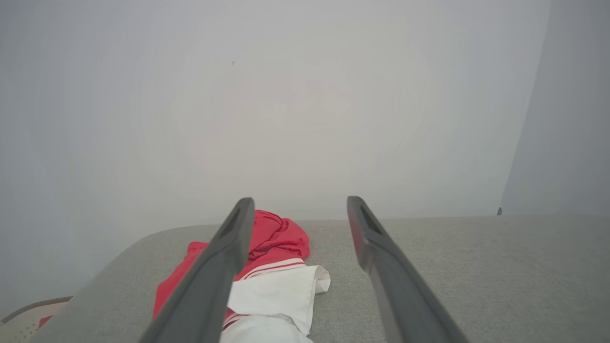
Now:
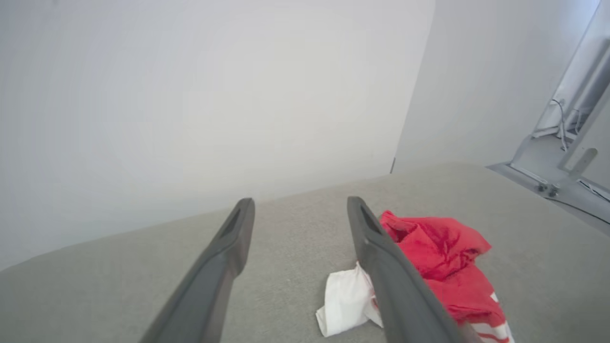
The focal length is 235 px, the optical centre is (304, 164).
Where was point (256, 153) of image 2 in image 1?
[339, 168]
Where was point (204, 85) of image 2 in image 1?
[301, 106]
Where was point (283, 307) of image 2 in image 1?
[352, 277]
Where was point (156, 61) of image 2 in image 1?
[270, 89]
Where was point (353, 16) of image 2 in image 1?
[433, 43]
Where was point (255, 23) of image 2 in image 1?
[343, 57]
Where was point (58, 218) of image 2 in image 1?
[188, 206]
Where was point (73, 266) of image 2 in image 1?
[195, 228]
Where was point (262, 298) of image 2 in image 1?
[333, 267]
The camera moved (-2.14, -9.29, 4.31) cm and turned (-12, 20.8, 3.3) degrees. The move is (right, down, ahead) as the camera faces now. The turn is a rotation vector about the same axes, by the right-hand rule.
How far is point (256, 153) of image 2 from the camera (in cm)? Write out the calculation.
Match in image 1: (339, 168)
Lens distortion: small
Without the rotation = (339, 168) rotated by (12, -20.8, -3.3) degrees = (251, 118)
Parallax in y = 118 − 153 = -35 px
Pixels from centre = 118 − 164 = -46 px
Depth = (focal length × move down − pixels from centre × move ahead) ÷ parallax = (235 × (-9.29) − (-46) × 4.31) ÷ (-35) = (-2183.15 − (-198.26)) ÷ (-35) = -1984.89 ÷ (-35) = 56.7 cm
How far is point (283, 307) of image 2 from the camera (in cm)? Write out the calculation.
Match in image 1: (352, 277)
Lens distortion: small
Without the rotation = (352, 277) rotated by (12, -20.8, -3.3) degrees = (270, 220)
Parallax in y = 220 − 307 = -87 px
Pixels from centre = 220 − 164 = 56 px
Depth = (focal length × move down − pixels from centre × move ahead) ÷ parallax = (235 × (-9.29) − 56 × 4.31) ÷ (-87) = (-2183.15 − 241.36) ÷ (-87) = -2424.51 ÷ (-87) = 27.9 cm
